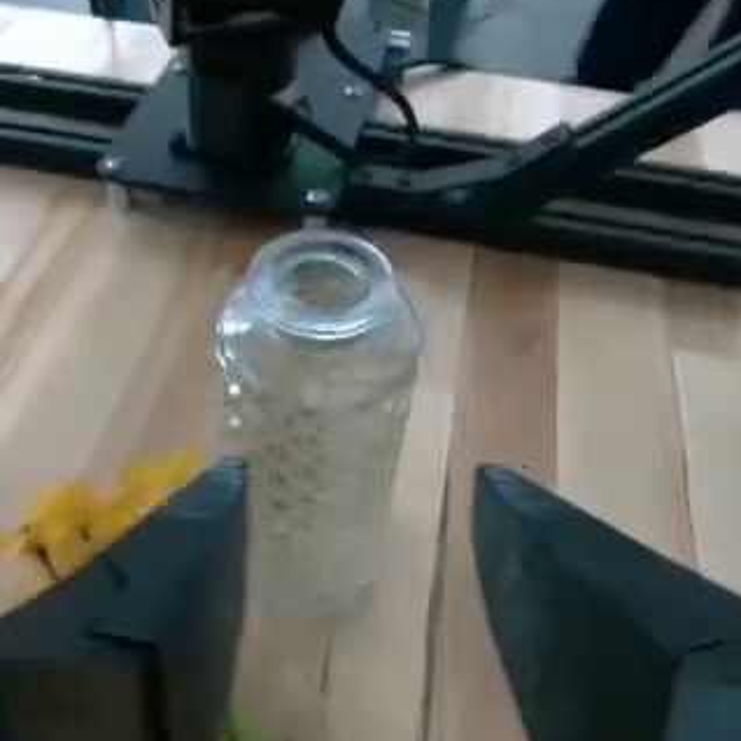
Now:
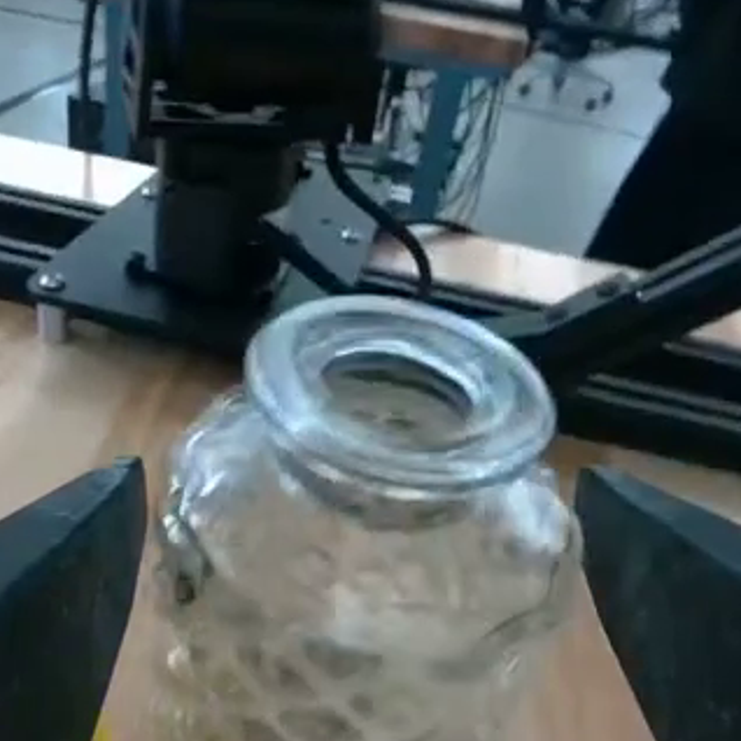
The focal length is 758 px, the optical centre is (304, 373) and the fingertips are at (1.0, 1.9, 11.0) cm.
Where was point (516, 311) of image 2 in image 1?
[491, 151]
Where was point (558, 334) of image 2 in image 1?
[509, 178]
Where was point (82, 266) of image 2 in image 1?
[136, 148]
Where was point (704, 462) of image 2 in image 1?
[632, 267]
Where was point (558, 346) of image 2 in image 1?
[512, 184]
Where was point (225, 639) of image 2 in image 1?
[256, 411]
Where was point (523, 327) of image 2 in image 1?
[484, 172]
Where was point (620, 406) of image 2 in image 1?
[565, 229]
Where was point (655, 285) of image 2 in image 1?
[589, 132]
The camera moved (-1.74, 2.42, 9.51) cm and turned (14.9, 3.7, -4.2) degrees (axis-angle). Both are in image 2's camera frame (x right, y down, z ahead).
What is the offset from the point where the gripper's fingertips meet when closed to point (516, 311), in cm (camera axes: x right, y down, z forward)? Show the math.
Same point in image 1: (491, 151)
Lens distortion: small
Without the rotation = (491, 151) rotated by (-14.9, -3.7, 4.2) degrees = (441, 367)
Disparity in x = 441 - 516 = -75 px
Pixels from centre = 441 - 304 = 137 px
Depth = (focal length * move right - pixels from centre * move ahead) / disparity = (758 * (-1.74) - 137 * 9.51) / (-75) = (-1318.92 - 1302.87) / (-75) = -2621.79 / (-75) = 35.0 cm
Right of the camera = (x - centre x) * depth / focal length = (516 - 304) * 35.0 / 758 = 9.8 cm
Down from the camera = (y - centre y) * depth / focal length = (311 - 373) * 35.0 / 758 = -2.9 cm
Offset = (right, down, depth) - fingertips = (9.8, -2.9, 35.0) - (1.0, 1.9, 11.0) = (8.8, -4.8, 24.0) cm
If I closed now, would that point be between the fingertips? no
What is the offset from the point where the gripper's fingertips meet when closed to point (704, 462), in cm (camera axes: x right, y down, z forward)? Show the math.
Same point in image 1: (632, 267)
Lens distortion: small
Without the rotation = (632, 267) rotated by (-14.9, -3.7, 4.2) degrees = (575, 487)
Disparity in x = 575 - 704 = -129 px
Pixels from centre = 575 - 304 = 271 px
Depth = (focal length * move right - pixels from centre * move ahead) / disparity = (758 * (-1.74) - 271 * 9.51) / (-129) = (-1318.92 - 2577.21) / (-129) = -3896.13 / (-129) = 30.2 cm
Right of the camera ~ 16.1 cm
Down from the camera ~ 3.6 cm
Offset = (right, down, depth) - fingertips = (16.1, 3.6, 30.2) - (1.0, 1.9, 11.0) = (15.1, 1.7, 19.2) cm
If I closed now, would that point be between the fingertips? no
